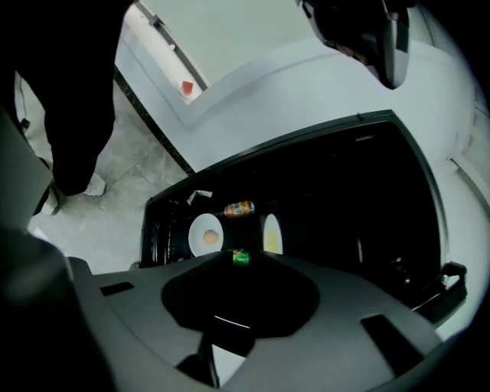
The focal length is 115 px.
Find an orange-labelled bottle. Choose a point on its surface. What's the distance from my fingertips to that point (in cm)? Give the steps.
Where the fingertips would meet: pixel (237, 248), depth ≈ 10.7 cm
Orange-labelled bottle: pixel (238, 208), depth ≈ 44.8 cm
Ahead = object depth − fingertip depth = 44.8 − 10.7 = 34.1 cm
Right of the fingertips ≈ -1.6 cm
Down from the fingertips ≈ 0.2 cm
Straight-line distance = √(ahead² + right² + down²) = √(34.1² + (-1.6)² + 0.2²) = 34.1 cm
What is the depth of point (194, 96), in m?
0.493
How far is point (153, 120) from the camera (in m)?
0.581
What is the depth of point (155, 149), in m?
0.666
